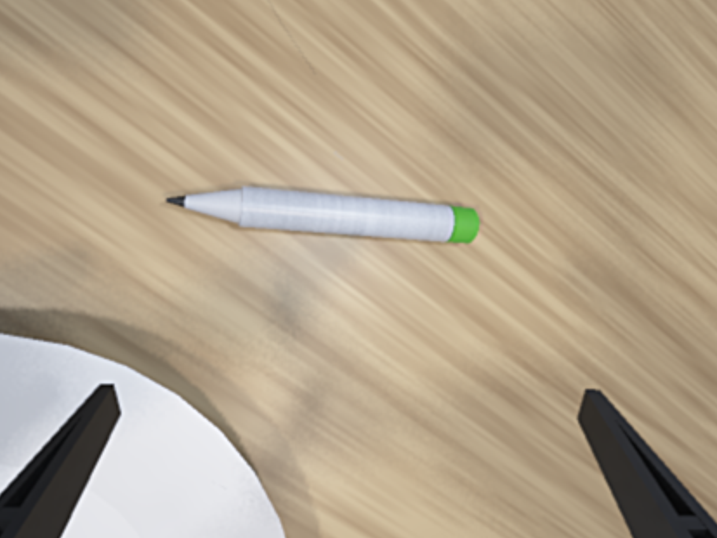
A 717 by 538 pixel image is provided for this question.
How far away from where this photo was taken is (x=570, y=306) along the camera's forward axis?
227 mm

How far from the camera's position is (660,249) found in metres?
0.24

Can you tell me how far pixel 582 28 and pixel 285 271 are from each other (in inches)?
6.57

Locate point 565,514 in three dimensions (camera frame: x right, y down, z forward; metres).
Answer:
(0.086, 0.102, 0.224)

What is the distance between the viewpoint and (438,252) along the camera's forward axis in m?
0.21

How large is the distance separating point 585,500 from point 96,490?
0.19 metres

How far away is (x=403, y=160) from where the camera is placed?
20.6 cm

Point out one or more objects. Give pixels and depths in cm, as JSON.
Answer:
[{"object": "marker", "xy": [335, 214], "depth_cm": 18.3}]

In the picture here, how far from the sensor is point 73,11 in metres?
0.17

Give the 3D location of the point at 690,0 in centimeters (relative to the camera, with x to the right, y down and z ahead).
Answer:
(15.4, -12.5, 25.1)

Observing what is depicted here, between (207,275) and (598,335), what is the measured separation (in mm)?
164

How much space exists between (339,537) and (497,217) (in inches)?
5.38

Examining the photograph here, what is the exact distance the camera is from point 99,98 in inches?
6.86

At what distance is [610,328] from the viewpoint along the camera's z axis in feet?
0.77

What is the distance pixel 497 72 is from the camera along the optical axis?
0.719 ft
